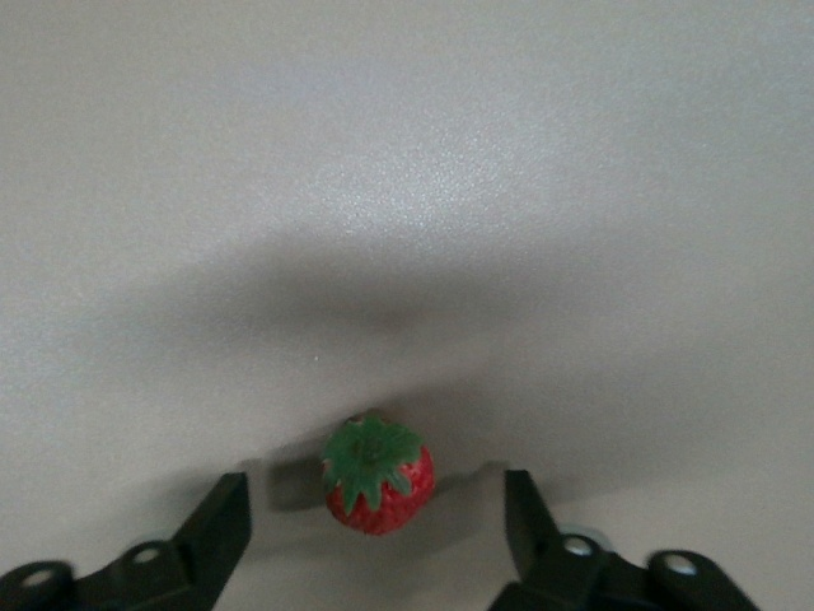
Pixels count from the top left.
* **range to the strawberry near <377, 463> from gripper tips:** 3.0 centimeters
